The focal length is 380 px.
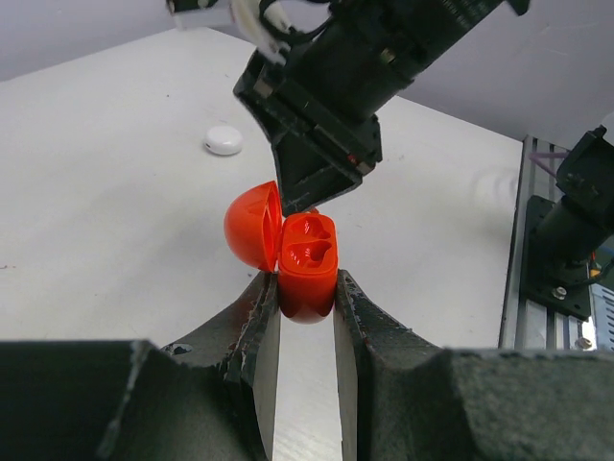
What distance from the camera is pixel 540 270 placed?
41.7 cm

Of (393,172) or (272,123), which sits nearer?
(272,123)

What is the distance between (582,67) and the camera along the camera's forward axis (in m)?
0.587

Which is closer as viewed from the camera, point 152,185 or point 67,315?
point 67,315

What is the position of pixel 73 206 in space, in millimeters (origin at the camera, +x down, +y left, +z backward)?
(-29, 238, -379)

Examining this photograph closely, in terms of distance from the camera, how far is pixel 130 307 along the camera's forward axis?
1.022 feet

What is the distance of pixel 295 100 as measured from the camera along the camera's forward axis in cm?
21.2

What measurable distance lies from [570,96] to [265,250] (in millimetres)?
708

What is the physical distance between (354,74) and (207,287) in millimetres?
221

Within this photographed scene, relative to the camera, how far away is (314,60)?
211 millimetres

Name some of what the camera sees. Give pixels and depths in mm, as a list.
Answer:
- case (307, 264): 126 mm

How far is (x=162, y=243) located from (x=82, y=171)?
146 mm

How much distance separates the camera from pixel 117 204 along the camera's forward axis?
39.1 centimetres

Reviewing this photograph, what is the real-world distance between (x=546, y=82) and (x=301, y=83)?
0.599 metres

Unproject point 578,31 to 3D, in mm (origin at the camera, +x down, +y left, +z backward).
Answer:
(-307, -411, -564)

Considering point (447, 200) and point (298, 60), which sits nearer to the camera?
point (298, 60)

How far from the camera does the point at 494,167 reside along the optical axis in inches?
22.40

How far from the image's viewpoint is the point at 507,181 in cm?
54.9
